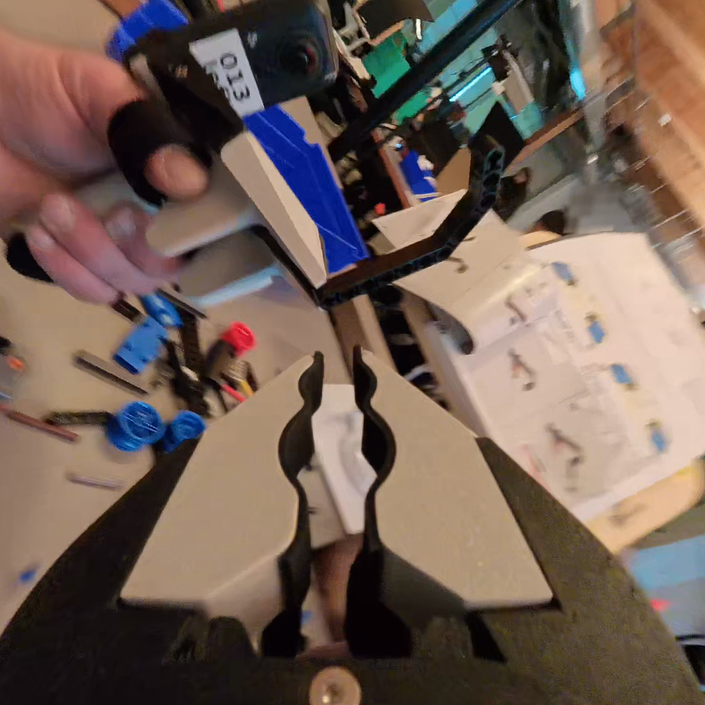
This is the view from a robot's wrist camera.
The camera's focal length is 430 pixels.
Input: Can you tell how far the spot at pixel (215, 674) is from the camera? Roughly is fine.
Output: 5 centimeters
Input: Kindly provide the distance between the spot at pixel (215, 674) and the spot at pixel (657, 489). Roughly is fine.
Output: 53 centimeters
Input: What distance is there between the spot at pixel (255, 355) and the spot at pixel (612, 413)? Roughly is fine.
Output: 38 centimeters
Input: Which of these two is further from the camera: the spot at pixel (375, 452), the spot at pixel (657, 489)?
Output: the spot at pixel (657, 489)
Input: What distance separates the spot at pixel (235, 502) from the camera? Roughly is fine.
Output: 8 centimeters
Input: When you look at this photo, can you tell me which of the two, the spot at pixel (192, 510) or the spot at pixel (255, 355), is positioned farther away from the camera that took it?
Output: the spot at pixel (255, 355)
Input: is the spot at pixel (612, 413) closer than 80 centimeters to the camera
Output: yes
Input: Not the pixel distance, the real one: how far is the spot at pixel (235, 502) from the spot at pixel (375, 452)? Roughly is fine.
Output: 4 centimeters
